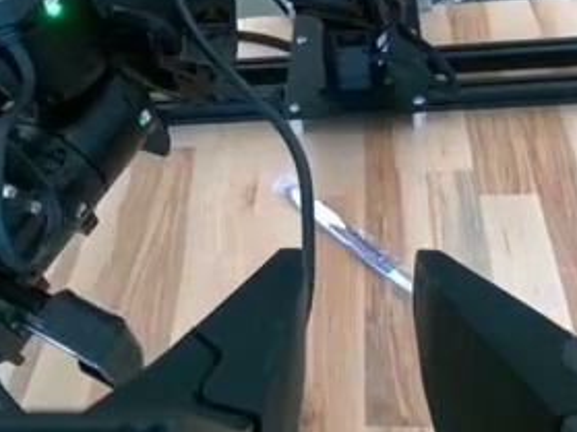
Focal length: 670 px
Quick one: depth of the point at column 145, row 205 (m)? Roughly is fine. around 0.55m
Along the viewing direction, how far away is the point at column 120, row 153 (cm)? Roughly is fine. around 35cm
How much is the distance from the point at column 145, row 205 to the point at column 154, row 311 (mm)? around 107mm
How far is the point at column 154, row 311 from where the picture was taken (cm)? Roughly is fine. around 48cm
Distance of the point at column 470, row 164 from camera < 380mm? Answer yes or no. no
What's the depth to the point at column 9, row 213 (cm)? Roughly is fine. around 28cm
